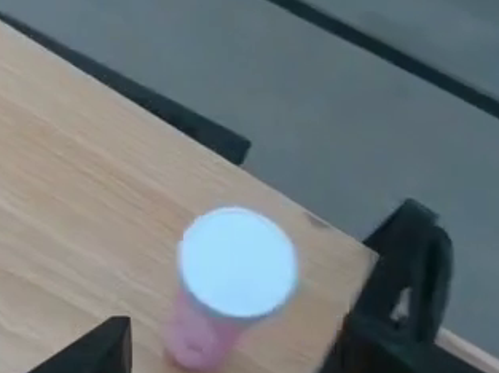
**Question:** will need to grip the white cap, how wide is it
Round it.
**Answer:** Roughly 1 in

